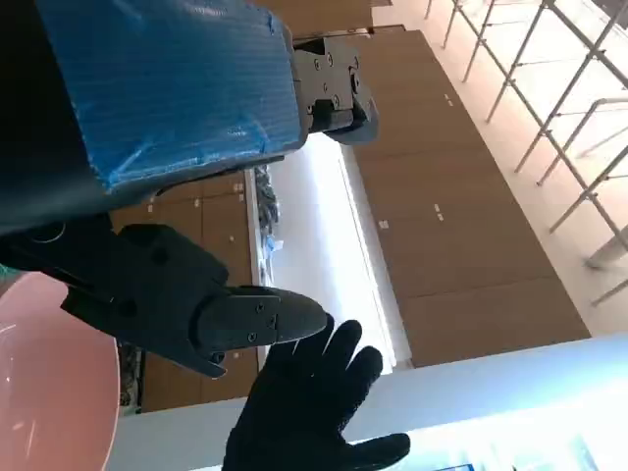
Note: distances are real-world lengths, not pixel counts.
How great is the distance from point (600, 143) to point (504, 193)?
1132 mm

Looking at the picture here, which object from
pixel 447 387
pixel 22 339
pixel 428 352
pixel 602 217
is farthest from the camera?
pixel 602 217

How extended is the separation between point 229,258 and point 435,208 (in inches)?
44.03

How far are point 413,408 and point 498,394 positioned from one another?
23.7cm

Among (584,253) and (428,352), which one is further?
(584,253)

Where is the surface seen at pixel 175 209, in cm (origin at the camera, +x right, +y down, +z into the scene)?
(-79.2, -16.4, 221.3)

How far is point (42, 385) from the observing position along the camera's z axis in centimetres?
30.4

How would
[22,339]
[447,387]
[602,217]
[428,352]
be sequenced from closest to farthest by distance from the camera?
[22,339]
[447,387]
[428,352]
[602,217]

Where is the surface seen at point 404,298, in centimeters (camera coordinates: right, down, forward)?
(42.4, 28.0, 177.3)

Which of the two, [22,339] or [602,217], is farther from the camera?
[602,217]

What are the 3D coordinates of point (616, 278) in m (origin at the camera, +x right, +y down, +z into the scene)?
(1.804, 0.239, 2.260)

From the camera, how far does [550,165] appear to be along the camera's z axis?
8.856 ft

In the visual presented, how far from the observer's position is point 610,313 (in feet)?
7.06

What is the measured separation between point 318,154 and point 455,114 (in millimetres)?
958

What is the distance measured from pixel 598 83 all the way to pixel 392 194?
1.93 m

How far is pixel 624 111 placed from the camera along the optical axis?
2552mm

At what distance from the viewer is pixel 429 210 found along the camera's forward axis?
2.02 metres

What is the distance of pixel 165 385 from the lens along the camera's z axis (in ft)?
5.57

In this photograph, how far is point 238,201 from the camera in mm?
2257

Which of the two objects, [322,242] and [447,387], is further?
[322,242]

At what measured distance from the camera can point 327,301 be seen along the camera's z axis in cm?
217.3

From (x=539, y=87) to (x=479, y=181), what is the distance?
60.48 inches

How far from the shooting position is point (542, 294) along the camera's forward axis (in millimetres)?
1736
